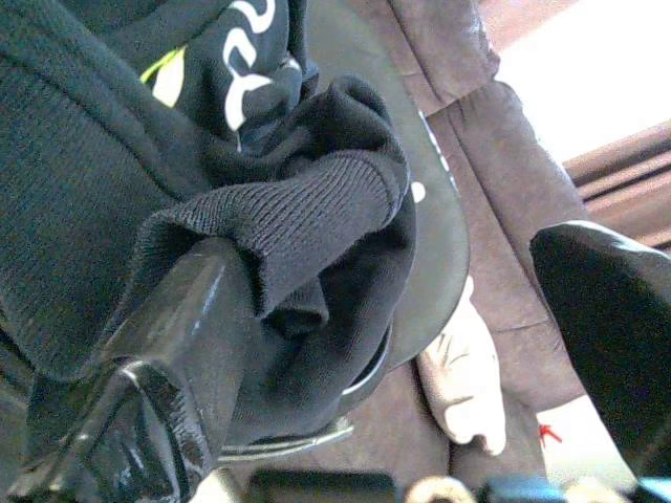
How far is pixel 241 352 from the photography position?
8.3cm

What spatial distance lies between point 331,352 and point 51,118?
9.0 cm

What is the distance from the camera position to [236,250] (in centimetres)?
8.2

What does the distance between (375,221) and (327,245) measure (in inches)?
0.67

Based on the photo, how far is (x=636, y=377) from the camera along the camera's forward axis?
0.069m

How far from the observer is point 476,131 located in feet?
3.408

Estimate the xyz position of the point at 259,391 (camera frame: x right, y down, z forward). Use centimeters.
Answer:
(-2.0, 3.8, 11.5)

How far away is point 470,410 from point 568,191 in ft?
1.969

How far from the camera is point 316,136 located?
5.35 inches

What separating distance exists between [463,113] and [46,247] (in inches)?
42.67

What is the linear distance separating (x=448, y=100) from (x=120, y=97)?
106.2 cm

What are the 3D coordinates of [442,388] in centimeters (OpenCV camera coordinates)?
(20.7, 25.8, 80.3)

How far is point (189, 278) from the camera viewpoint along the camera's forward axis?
69mm

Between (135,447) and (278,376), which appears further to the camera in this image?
(278,376)

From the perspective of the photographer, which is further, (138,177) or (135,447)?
(138,177)

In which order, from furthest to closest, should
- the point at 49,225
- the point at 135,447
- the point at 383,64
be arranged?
the point at 383,64
the point at 49,225
the point at 135,447

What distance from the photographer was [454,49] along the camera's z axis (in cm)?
101.3

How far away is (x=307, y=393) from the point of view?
0.388 ft

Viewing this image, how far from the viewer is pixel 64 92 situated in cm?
8.6

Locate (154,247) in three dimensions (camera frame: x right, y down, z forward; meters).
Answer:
(-0.036, -0.001, 0.084)

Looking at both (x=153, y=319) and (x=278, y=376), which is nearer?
(x=153, y=319)

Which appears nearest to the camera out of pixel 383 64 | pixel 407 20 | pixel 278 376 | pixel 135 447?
pixel 135 447
